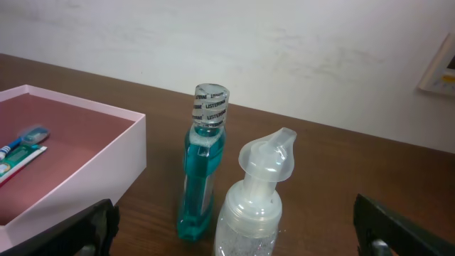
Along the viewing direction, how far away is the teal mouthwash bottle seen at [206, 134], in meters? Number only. 0.21
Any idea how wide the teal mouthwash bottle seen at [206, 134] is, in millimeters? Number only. 32
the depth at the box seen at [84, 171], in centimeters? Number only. 21
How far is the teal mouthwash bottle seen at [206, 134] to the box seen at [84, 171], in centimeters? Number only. 12
